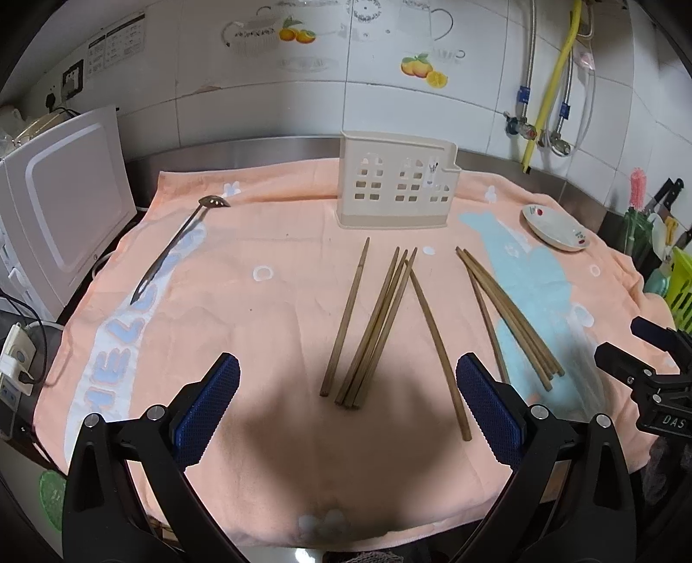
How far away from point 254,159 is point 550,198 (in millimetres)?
707

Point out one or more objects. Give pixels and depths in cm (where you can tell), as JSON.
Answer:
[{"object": "peach towel", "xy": [242, 329], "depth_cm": 24.7}, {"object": "beige utensil caddy", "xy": [396, 180], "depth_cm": 36.4}, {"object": "white microwave", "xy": [65, 217]}, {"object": "metal slotted spoon", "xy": [214, 202], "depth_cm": 40.0}]

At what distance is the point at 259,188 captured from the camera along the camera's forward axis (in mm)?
455

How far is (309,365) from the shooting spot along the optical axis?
0.226 meters

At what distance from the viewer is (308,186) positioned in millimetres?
460

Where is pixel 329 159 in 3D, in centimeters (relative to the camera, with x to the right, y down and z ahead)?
(-3.6, -22.3, 45.6)

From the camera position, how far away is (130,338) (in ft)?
0.704

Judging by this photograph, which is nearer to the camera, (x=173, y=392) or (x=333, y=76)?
(x=173, y=392)

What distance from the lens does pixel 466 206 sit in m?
0.522

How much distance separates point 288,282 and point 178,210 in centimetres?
27.7

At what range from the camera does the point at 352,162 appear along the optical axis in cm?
34.1

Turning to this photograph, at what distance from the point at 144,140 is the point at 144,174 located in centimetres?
7.6

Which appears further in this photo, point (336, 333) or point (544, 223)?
point (544, 223)

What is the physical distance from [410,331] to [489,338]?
9.3 centimetres

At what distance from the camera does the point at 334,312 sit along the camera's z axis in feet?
0.905

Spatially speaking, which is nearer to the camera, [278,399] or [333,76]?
[278,399]

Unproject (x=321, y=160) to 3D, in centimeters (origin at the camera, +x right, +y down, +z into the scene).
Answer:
(-5.1, -21.9, 45.4)

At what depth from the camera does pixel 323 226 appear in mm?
404
